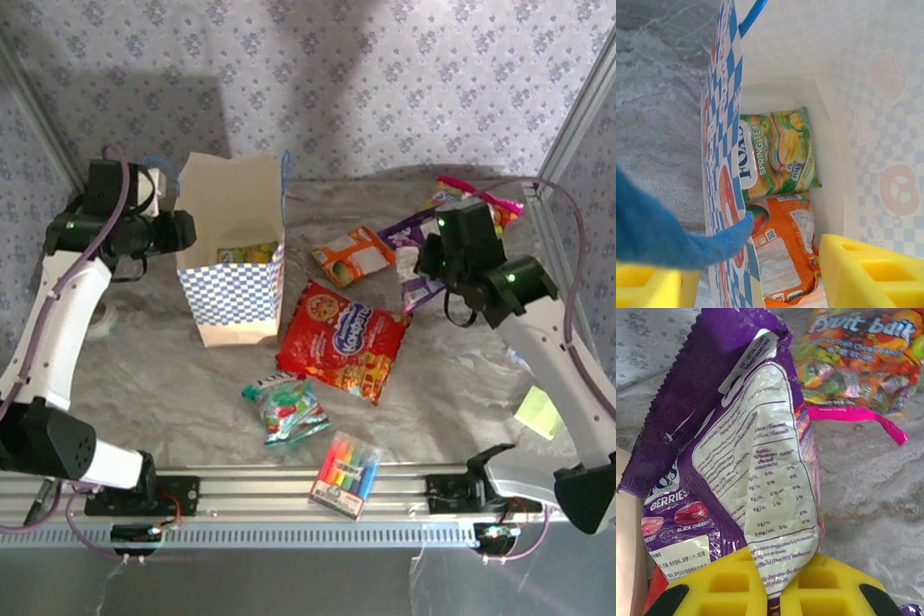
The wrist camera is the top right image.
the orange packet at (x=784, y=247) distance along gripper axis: 0.16m
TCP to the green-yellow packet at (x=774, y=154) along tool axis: 0.25m
